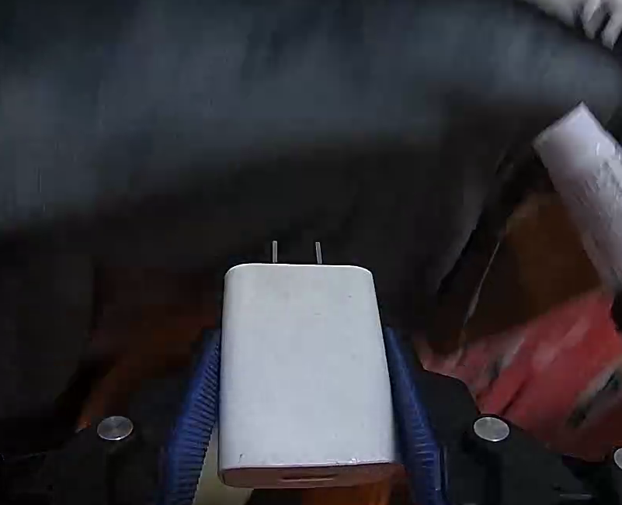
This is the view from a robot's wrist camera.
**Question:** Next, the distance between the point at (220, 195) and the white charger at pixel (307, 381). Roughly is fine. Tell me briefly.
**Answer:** That's roughly 3 inches.

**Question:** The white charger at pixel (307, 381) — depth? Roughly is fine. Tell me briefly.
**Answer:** About 4 inches.

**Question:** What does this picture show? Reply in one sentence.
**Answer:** A robot gripper with blue ribbed fingers holds a white plug-in charger in front of a dark surface, with a white cylindrical item and something red off to the right.

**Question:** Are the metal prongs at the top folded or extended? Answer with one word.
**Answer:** Extended

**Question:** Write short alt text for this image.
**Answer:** A white power adapter held between two blue gripper pads.

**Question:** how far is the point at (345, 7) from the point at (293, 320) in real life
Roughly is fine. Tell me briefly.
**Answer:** Somewhere around 4 inches.

